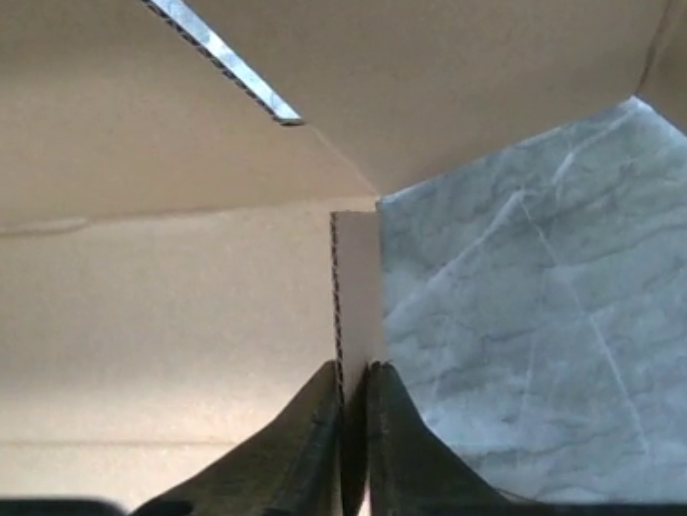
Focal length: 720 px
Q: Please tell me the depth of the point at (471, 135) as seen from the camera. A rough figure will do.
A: About 0.15 m.
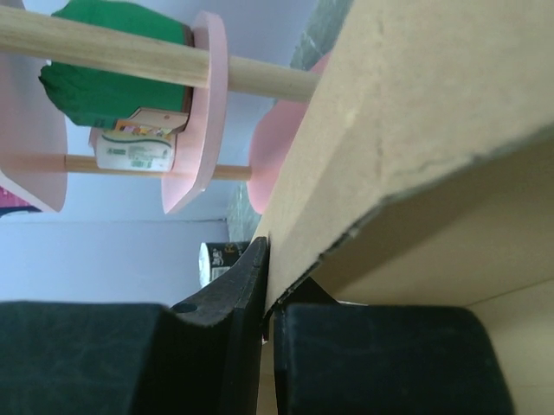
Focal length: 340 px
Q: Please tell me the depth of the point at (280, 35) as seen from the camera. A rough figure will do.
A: About 0.56 m.
